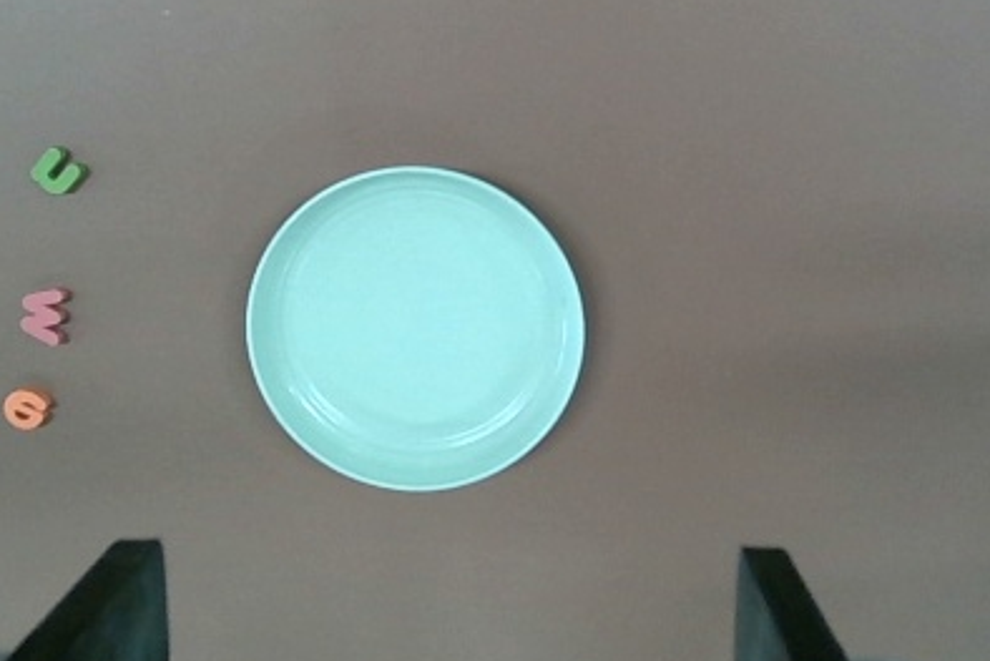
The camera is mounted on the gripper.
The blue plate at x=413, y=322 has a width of 199 mm.
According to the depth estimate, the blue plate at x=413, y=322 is 593 mm from the camera.
